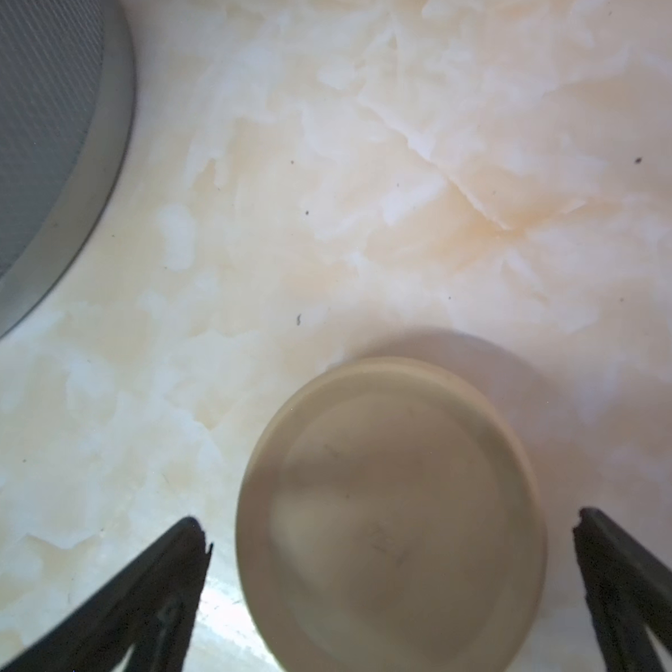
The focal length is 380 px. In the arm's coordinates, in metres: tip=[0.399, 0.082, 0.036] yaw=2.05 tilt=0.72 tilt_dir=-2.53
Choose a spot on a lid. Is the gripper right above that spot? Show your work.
Lid: at (393, 462)
Going straight down, the gripper lands at: (396, 529)
Error right in the picture ≈ -0.001 m
Error up in the picture ≈ 0.016 m
Picture right, in the arm's axes = (cos(yaw), sin(yaw)) = (cos(2.05), sin(2.05)) = (-0.461, 0.887)
Picture up, in the arm's axes = (-sin(yaw), cos(yaw)) = (-0.887, -0.461)
Move = error right * picture right + error up * picture up = -0.001 * (-0.461, 0.887) + 0.016 * (-0.887, -0.461) = (-0.014, -0.008) m
Target = tip + move = (0.399, 0.082) + (-0.014, -0.008) = (0.385, 0.074) m
Distance to move = sqrt((-0.014)^2 + (-0.008)^2) = 0.016 m
Lined up (within 0.02 m)? 0.016 < 0.02, so yes
